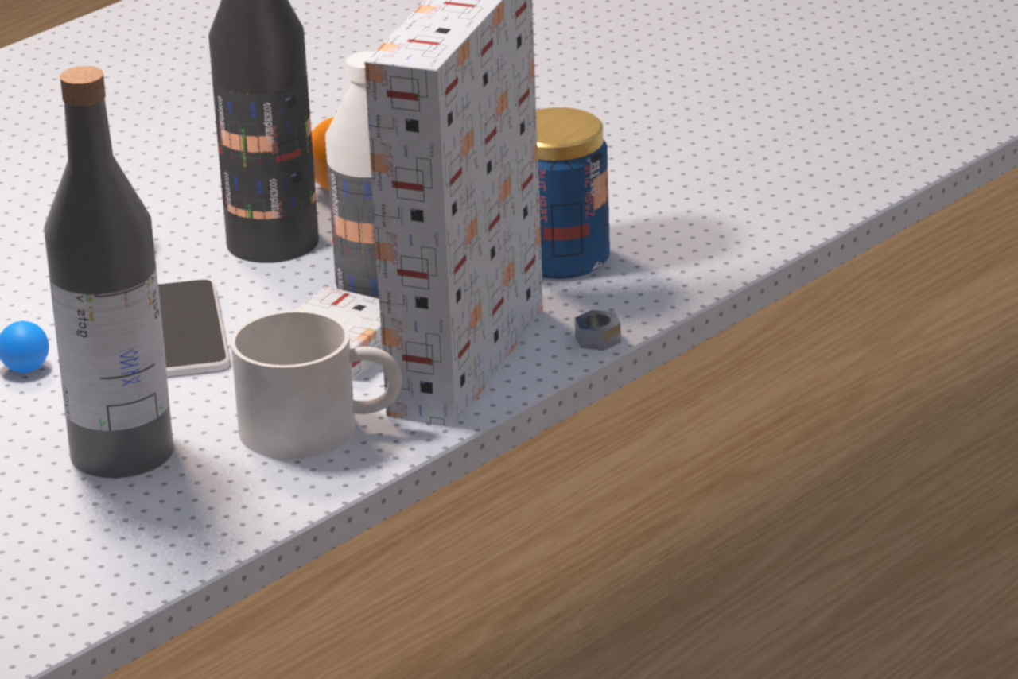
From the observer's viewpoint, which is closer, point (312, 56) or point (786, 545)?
point (312, 56)

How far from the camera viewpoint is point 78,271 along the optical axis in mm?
2281

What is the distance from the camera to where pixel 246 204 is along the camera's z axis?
262.6 cm

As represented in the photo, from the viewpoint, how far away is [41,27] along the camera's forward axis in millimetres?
5141

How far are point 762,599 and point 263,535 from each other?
4.725 feet

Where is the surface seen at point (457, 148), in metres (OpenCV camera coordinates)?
(-0.036, -0.136, 2.328)

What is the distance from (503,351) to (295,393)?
0.20m

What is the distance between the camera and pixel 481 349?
2.44m

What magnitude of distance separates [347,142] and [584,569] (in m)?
1.30

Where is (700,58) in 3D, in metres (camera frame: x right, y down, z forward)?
(0.174, -0.255, 2.975)

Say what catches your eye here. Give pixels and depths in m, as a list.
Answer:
- mug [301, 383]: 2.346 m
- box [454, 198]: 2.336 m

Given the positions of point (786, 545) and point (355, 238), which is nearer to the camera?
point (355, 238)

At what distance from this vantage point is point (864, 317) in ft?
13.81

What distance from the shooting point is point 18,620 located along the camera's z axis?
7.221 ft

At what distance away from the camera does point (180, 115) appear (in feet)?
9.53

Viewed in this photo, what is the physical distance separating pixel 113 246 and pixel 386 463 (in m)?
0.26

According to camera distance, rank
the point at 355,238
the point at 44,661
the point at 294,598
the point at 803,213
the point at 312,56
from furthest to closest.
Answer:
the point at 294,598, the point at 312,56, the point at 803,213, the point at 355,238, the point at 44,661

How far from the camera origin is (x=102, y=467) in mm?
2357
